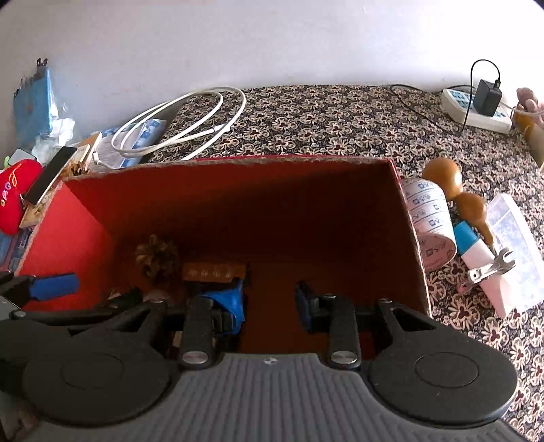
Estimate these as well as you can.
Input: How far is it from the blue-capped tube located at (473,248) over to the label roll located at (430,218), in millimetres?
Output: 102
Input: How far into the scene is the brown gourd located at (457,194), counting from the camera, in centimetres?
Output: 23.8
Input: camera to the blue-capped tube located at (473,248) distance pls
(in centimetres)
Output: 20.8
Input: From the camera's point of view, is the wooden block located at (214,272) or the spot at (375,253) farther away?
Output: wooden block located at (214,272)
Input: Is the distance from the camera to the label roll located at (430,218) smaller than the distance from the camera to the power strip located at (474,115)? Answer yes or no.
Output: yes
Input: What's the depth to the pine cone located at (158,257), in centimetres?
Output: 23.2
